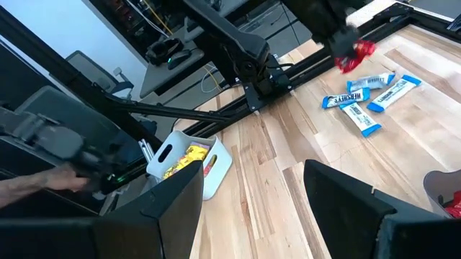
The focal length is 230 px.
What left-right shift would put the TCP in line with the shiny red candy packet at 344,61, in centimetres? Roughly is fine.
right: 18 centimetres

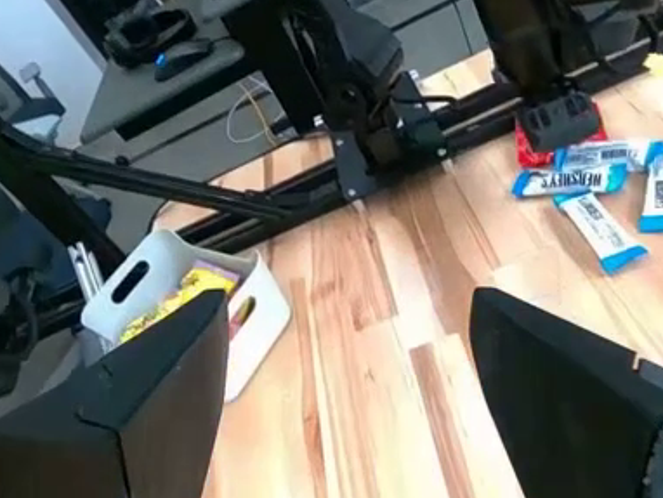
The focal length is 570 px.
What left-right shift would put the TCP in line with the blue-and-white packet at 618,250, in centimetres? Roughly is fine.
right: 24 centimetres

